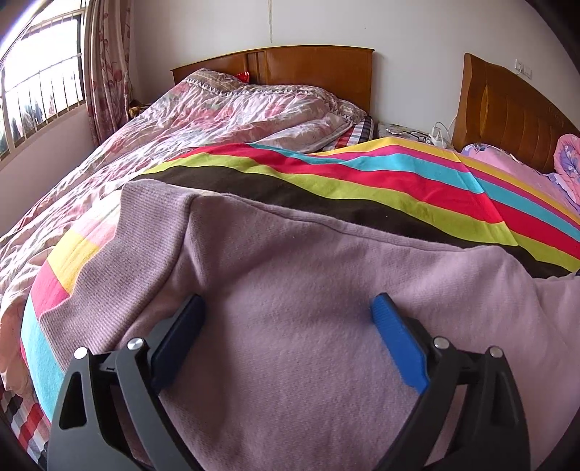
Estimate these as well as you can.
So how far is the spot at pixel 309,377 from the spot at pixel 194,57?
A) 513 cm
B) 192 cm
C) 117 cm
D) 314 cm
B) 192 cm
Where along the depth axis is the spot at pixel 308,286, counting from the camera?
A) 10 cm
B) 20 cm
A) 10 cm
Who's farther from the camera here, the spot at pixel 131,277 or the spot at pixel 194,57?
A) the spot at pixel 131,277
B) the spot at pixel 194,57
B) the spot at pixel 194,57
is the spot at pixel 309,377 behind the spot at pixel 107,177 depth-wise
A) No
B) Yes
A) No
